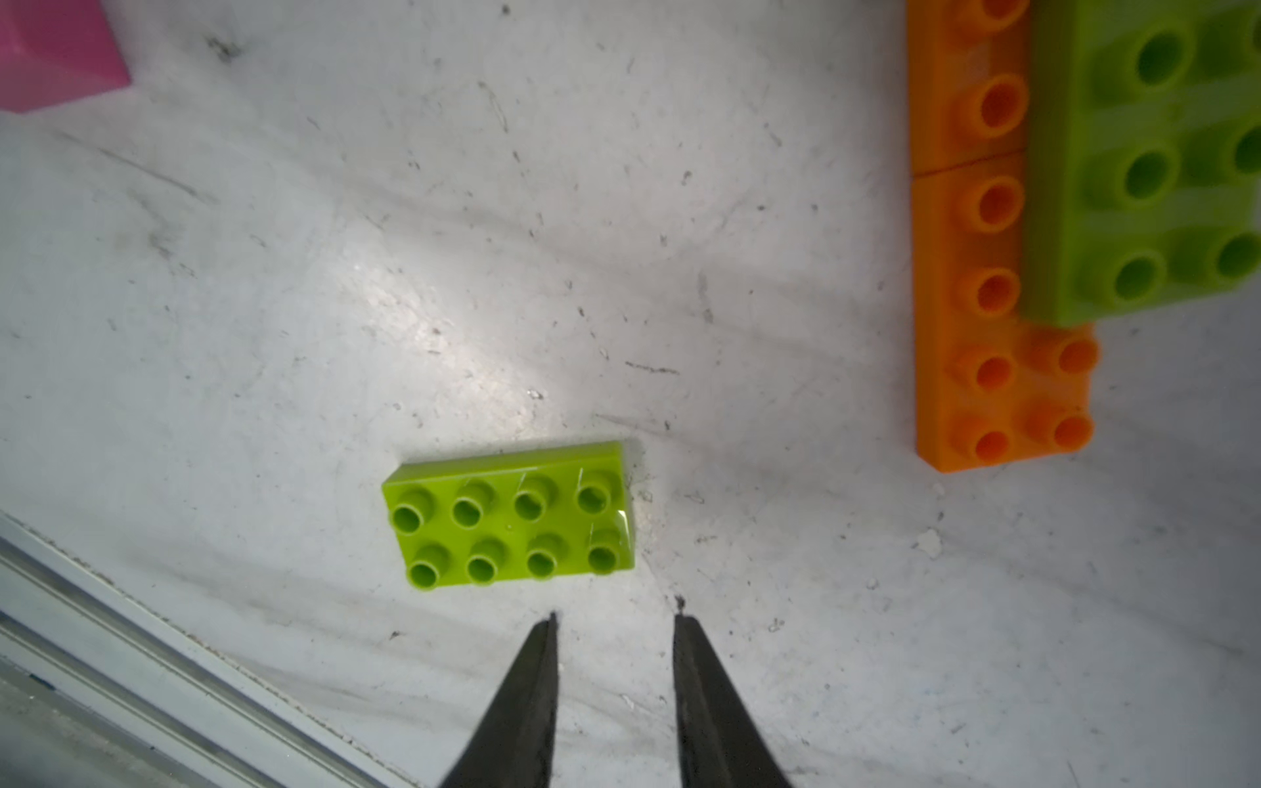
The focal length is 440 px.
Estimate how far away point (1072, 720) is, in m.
0.14
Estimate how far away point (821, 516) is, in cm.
12.1
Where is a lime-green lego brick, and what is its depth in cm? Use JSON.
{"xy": [496, 518], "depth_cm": 11.6}
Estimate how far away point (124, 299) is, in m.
0.11
